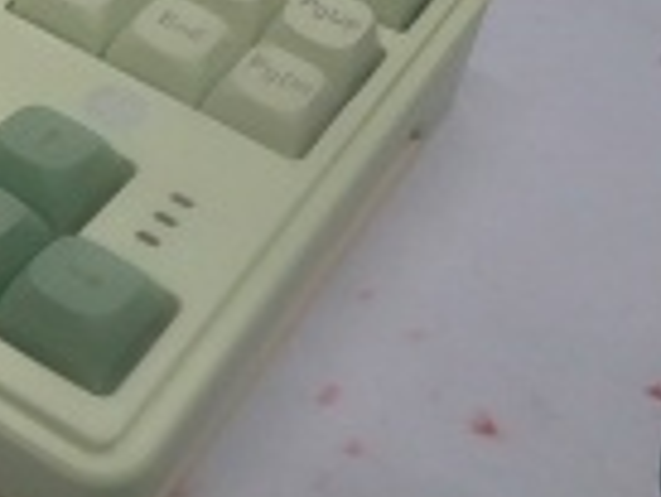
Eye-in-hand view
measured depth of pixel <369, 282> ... 19.7 cm
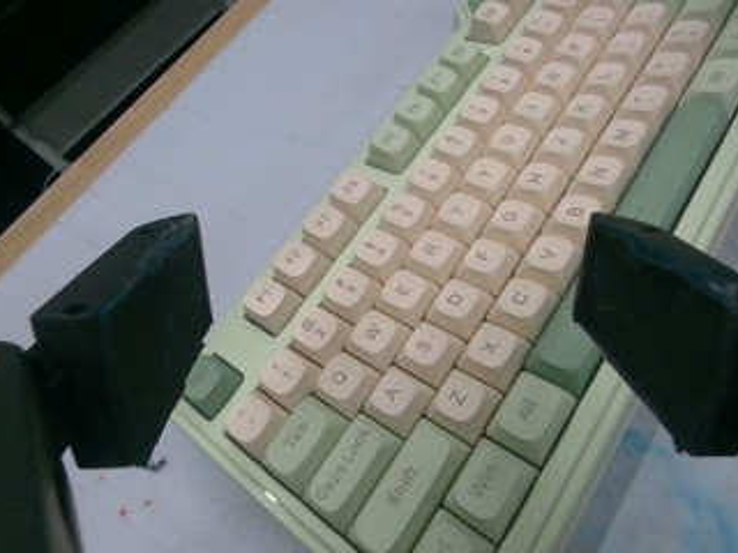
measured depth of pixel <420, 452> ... 14.6 cm
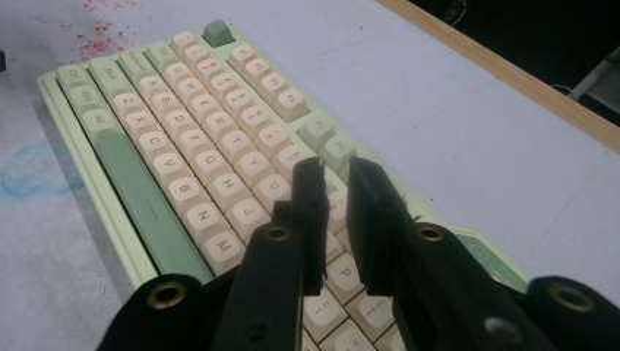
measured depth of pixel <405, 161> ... 24.0 cm
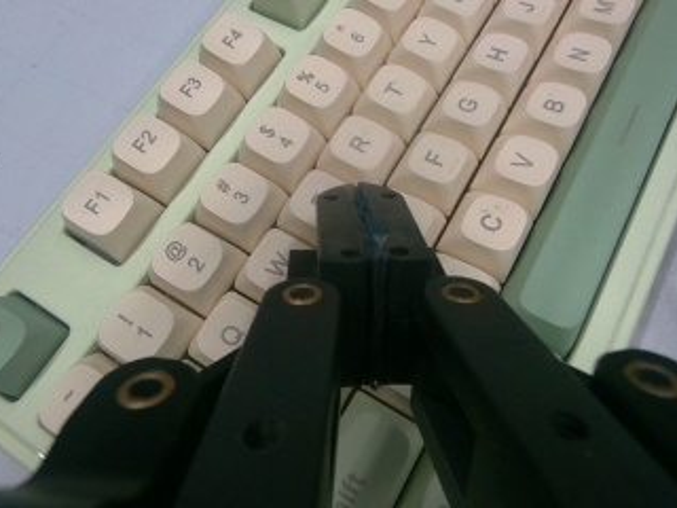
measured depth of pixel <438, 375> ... 7.7 cm
